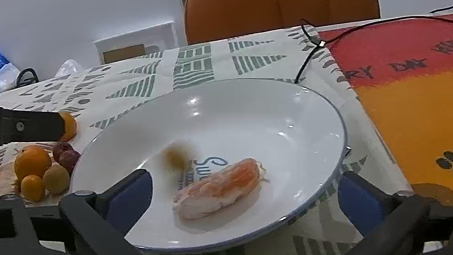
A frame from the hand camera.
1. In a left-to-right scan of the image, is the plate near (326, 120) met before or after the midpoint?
After.
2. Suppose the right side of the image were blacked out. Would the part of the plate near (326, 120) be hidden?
Yes.
